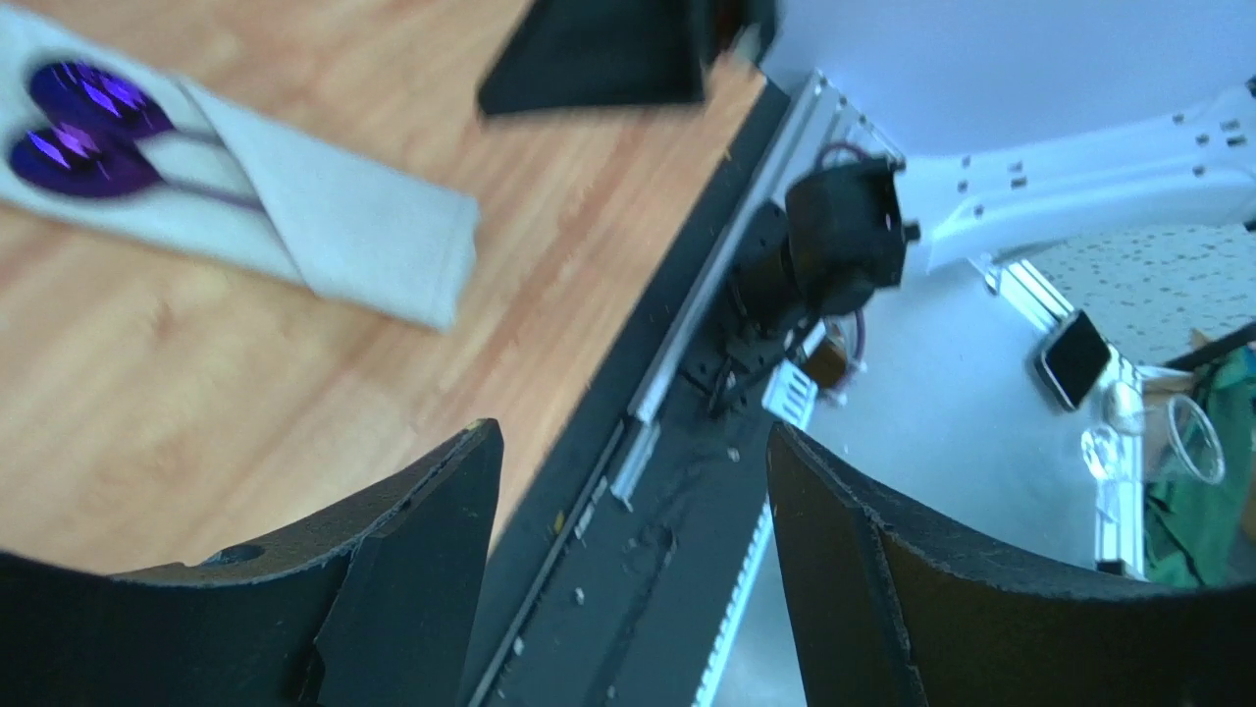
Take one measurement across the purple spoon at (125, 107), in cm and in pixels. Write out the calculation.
Physical size ≈ 2.9 cm
Endpoints: (116, 137), (134, 83)
Apparent size = sqrt((134 - 116)^2 + (137 - 83)^2) = 57 px
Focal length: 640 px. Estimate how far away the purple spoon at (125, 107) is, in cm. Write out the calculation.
Depth = focal length * physical size / apparent size = 640 * 2.9 / 57 = 32.6 cm
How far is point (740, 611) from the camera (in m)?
0.418
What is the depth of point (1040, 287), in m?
0.732
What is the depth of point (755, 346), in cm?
48.9
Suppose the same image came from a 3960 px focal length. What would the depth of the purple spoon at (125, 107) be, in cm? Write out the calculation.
Depth = focal length * physical size / apparent size = 3960 * 2.9 / 57 = 201.5 cm
